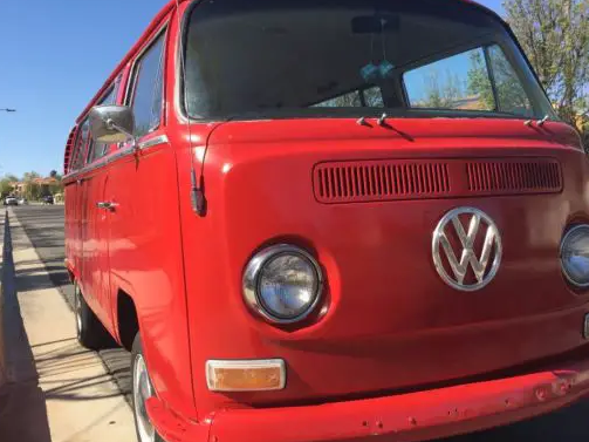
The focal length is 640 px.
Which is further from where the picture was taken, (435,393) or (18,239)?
(18,239)

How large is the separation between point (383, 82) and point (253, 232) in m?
1.30

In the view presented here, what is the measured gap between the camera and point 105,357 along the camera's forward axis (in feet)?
19.6

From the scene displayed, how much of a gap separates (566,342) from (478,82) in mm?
1447

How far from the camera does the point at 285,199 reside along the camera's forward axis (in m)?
2.36

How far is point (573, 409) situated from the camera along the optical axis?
13.9ft

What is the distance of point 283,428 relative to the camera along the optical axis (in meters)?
2.25

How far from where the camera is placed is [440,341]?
254cm

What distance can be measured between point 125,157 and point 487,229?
73.9 inches

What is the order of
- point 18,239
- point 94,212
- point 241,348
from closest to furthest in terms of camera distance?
1. point 241,348
2. point 94,212
3. point 18,239

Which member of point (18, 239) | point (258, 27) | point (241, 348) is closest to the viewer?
point (241, 348)

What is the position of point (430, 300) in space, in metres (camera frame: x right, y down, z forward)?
(0.53, 0.31, 2.50)

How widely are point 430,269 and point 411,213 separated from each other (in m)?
0.23

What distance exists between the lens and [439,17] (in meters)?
3.35

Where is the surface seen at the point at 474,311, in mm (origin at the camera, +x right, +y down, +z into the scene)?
(726, 363, 2579)

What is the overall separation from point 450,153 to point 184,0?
1397mm

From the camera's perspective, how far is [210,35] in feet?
9.41

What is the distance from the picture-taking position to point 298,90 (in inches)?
115

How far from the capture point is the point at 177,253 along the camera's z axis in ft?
8.16

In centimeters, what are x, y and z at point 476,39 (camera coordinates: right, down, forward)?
(99, -99, 349)

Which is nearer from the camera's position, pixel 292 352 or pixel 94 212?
pixel 292 352

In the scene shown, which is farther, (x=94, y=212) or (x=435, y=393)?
(x=94, y=212)

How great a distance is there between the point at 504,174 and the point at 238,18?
137 cm
